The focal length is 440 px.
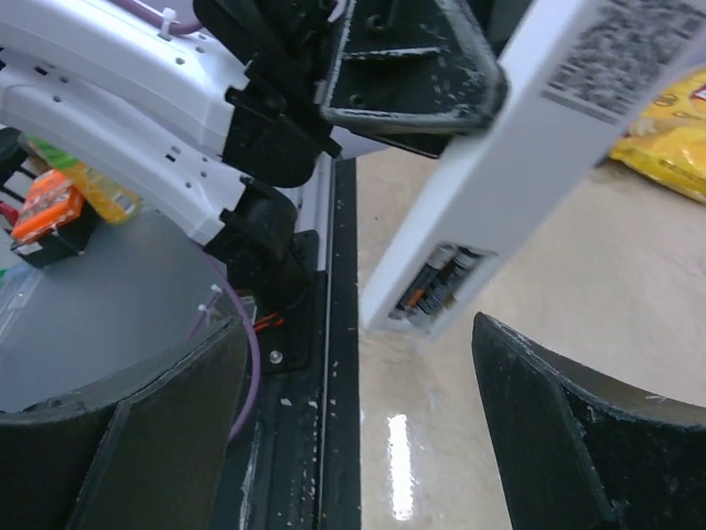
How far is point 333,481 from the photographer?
36.8cm

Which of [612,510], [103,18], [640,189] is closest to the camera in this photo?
[612,510]

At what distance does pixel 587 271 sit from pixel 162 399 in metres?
0.424

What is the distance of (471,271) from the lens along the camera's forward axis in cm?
15.1

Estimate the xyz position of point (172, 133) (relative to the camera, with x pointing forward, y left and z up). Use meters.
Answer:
(0.369, 0.162, 0.119)

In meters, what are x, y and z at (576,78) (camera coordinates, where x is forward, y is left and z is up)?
(0.103, -0.051, 0.046)

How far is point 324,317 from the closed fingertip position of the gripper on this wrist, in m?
0.337

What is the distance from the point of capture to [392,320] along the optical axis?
0.169 m

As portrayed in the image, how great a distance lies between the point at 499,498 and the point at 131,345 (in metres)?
0.454

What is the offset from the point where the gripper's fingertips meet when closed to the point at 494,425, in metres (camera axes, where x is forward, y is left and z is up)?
(-0.028, -0.039, -0.025)

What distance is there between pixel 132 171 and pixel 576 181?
0.341 m

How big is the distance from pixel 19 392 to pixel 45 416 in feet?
2.102

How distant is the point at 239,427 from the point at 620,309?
36.5 centimetres

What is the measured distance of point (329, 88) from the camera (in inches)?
6.54

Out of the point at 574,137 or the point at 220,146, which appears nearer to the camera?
the point at 574,137

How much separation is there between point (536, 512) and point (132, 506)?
0.265ft

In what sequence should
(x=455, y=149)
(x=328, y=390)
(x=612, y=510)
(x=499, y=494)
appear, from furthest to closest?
(x=328, y=390) > (x=499, y=494) > (x=455, y=149) > (x=612, y=510)

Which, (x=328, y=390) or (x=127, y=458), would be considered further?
(x=328, y=390)

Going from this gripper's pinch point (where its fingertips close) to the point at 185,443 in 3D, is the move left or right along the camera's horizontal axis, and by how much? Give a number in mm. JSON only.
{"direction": "left", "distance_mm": 38}

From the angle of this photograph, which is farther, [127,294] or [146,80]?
[127,294]

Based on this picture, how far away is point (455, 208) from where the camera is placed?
0.427 feet

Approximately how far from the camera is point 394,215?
554 millimetres

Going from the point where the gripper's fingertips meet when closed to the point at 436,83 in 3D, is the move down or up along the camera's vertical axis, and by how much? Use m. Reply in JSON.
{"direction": "up", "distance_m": 0.075}

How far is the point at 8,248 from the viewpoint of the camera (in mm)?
767

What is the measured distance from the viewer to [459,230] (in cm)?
13.6

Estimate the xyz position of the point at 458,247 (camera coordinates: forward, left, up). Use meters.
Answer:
(0.144, -0.032, 0.008)

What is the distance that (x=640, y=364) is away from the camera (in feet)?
1.152
